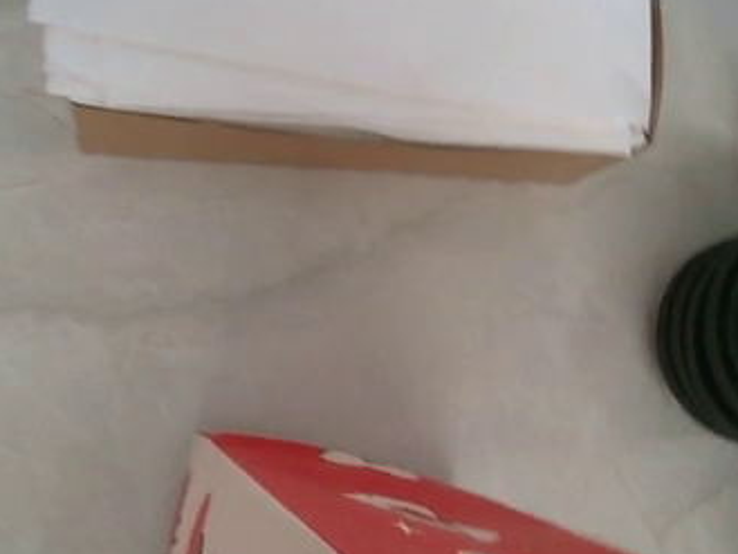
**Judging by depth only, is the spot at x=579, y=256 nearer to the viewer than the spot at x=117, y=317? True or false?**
False

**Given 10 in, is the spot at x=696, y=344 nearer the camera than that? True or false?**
False

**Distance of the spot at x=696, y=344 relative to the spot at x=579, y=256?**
approx 2.5 in

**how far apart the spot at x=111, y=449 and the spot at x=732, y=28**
Approximately 13.0 in.

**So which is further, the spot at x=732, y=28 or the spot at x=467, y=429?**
The spot at x=732, y=28 is further away.

